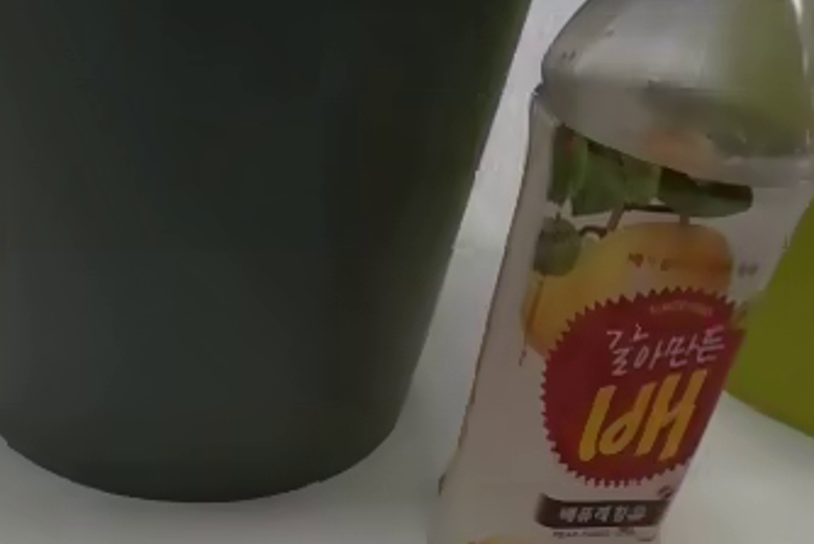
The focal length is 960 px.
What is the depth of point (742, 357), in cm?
39.9
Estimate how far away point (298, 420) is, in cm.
29.3
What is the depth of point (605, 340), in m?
0.222
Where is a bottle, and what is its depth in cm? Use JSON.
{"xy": [666, 157], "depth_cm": 19.7}
